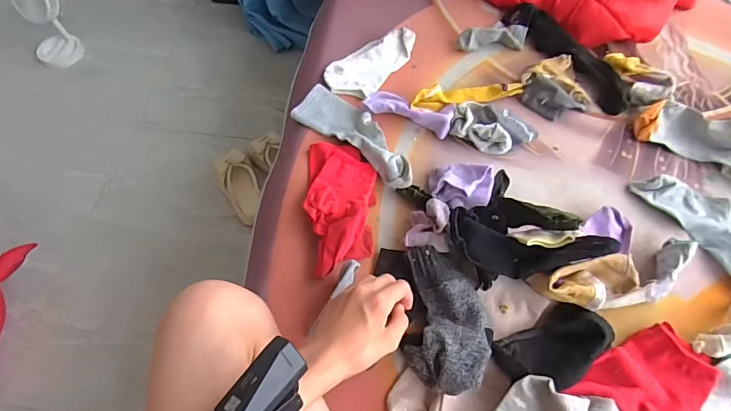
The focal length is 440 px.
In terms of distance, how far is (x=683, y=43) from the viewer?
77.8 cm

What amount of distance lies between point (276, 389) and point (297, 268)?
251 mm

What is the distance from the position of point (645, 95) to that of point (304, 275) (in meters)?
0.58

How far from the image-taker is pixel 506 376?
1.585 feet

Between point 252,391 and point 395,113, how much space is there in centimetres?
48.4

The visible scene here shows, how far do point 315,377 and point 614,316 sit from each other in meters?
0.41

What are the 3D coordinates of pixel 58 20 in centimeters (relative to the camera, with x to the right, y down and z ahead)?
(-100.3, -60.3, 139.4)

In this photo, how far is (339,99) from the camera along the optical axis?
0.70 metres

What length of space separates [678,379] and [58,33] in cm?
180.9

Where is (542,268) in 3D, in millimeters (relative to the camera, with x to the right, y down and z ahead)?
(203, 73, 508)

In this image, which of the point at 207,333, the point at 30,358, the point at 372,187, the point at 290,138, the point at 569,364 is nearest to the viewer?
the point at 207,333

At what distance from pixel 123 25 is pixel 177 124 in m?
0.52

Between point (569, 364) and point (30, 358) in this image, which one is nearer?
point (569, 364)

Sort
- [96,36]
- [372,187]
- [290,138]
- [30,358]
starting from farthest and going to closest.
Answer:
1. [96,36]
2. [30,358]
3. [290,138]
4. [372,187]

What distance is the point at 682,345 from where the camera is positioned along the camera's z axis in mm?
508

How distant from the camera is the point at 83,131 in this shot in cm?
146.3

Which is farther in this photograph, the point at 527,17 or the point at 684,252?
the point at 527,17

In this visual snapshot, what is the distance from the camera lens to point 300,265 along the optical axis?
57.0 cm

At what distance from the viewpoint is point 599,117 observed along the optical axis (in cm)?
70.1

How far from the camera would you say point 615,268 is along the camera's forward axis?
50.1 cm

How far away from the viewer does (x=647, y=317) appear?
554mm

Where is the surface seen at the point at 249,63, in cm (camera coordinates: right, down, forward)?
(-38.6, -46.9, 143.2)

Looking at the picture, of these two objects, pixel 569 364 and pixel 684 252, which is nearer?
pixel 569 364
